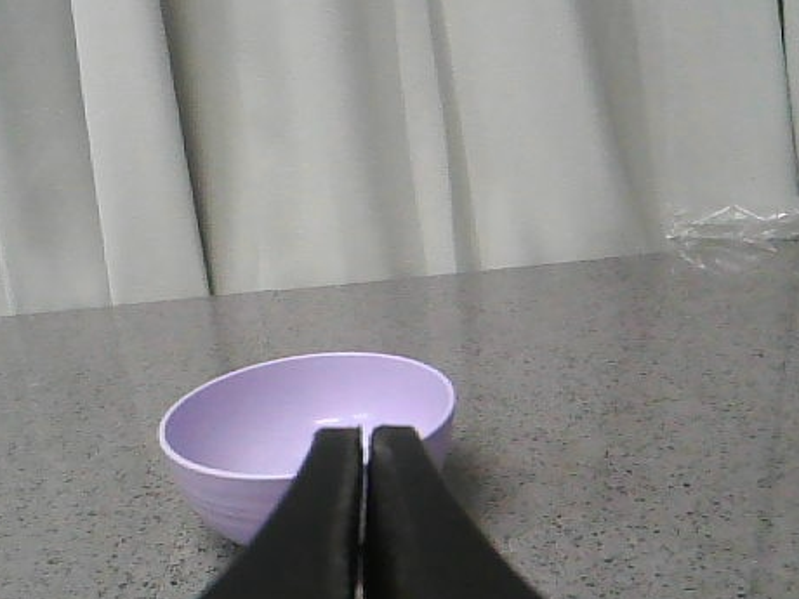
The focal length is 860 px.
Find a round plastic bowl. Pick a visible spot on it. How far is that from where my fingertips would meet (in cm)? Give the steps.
Where the fingertips would meet: at (367, 489), depth ≈ 12.0 cm
Round plastic bowl: at (235, 436), depth ≈ 43.0 cm
Forward = object depth − fingertip depth = 43.0 − 12.0 = 31.0 cm
Right of the fingertips ≈ -6.6 cm
Down from the fingertips ≈ 5.1 cm
Total distance = √(forward² + right² + down²) = √(31.0² + (-6.6)² + 5.1²) = 32.1 cm
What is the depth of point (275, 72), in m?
0.796
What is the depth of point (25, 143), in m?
0.792
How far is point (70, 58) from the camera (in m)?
0.788
